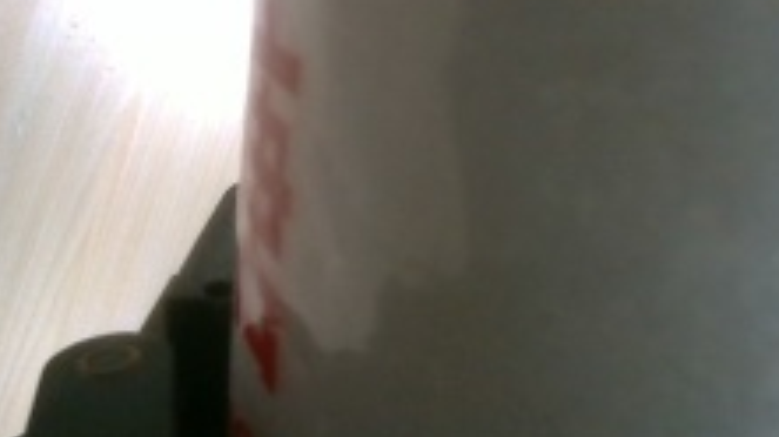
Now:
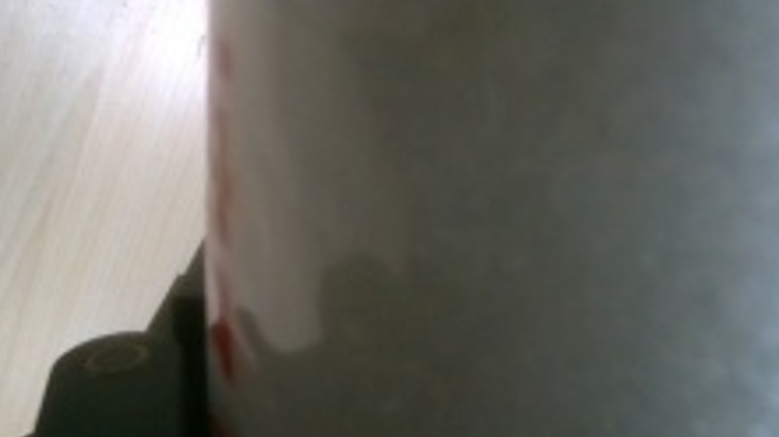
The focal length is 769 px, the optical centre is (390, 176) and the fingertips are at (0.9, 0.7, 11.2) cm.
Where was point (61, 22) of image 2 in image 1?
[102, 55]
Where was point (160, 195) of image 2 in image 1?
[194, 215]
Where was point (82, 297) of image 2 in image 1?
[120, 316]
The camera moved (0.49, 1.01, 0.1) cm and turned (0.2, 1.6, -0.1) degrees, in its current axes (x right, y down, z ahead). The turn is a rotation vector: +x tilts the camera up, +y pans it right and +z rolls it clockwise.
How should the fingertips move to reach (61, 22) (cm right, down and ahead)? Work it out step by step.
Same point in image 1: (102, 55)
Lens distortion: small
Corrected for the turn = (102, 55) rotated by (-0.2, -1.6, 0.1) degrees = (78, 56)
Shift in y = 56 - 22 = 34 px
Pixels from centre = 56 - 176 = -120 px
Depth = (focal length * move down - pixels from centre * move ahead) / shift = (769 * 1.01 - (-120) * 0.1) / 34 = (776.69 - (-12)) / 34 = 788.69 / 34 = 23.2 cm
Right of the camera = (x - centre x) * depth / focal length = (61 - 390) * 23.2 / 769 = -9.9 cm
Down from the camera = (y - centre y) * depth / focal length = (22 - 176) * 23.2 / 769 = -4.6 cm
Offset = (right, down, depth) - fingertips = (-9.9, -4.6, 23.2) - (0.9, 0.7, 11.2) = (-10.8, -5.3, 12.0) cm
Between the fingers? no
